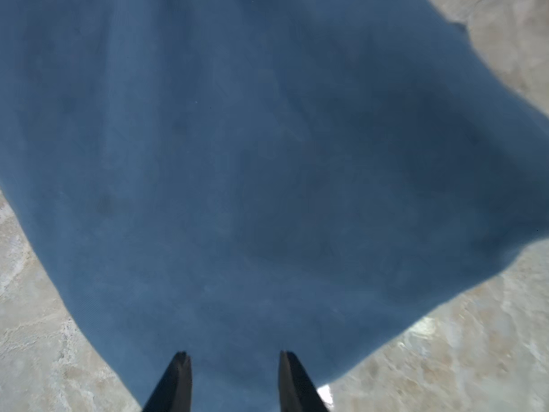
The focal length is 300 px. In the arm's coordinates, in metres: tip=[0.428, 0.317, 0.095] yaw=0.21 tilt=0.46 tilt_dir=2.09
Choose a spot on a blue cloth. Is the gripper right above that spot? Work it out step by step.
Blue cloth: at (265, 158)
Going straight down, the gripper lands at: (265, 285)
Offset right in the image ≈ 0.001 m
Offset up in the image ≈ 0.066 m
Image right, in the arm's axes = (cos(yaw), sin(yaw)) = (cos(0.21), sin(0.21)) = (0.978, 0.208)
Image up, in the arm's axes = (-sin(yaw), cos(yaw)) = (-0.208, 0.978)
Move = offset right · image right + offset up · image up = 0.001 · (0.978, 0.208) + 0.066 · (-0.208, 0.978) = (-0.013, 0.065) m
Target = tip + move = (0.428, 0.317) + (-0.013, 0.065) = (0.415, 0.382) m
Distance to move = √((-0.013)² + 0.065²) = 0.066 m
Lined up (within 0.02 m)? 0.066 ≥ 0.02, so no
